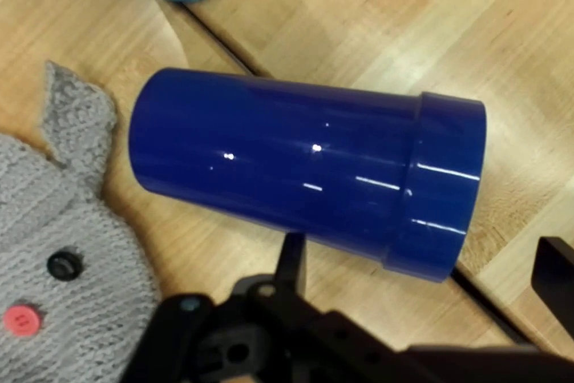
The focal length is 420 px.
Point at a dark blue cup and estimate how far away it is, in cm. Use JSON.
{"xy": [300, 165], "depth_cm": 17.1}
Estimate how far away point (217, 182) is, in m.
0.185
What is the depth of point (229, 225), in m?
0.253
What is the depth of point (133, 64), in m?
0.248
